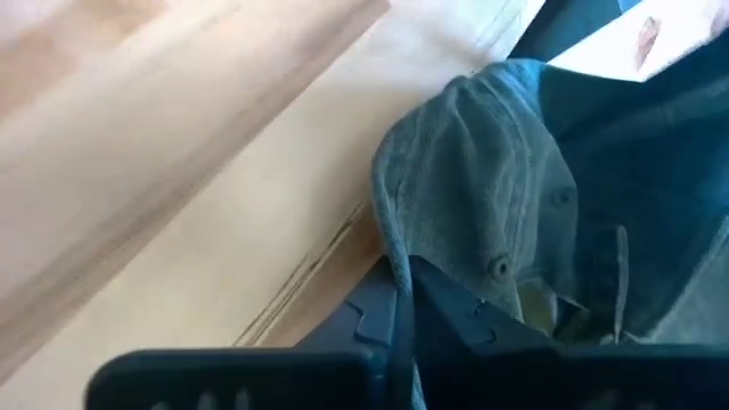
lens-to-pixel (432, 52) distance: 15.9 cm
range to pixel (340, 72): 13.7 cm
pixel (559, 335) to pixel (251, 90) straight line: 15.2 cm
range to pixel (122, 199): 10.2 cm
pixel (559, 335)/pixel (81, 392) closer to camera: pixel (81, 392)
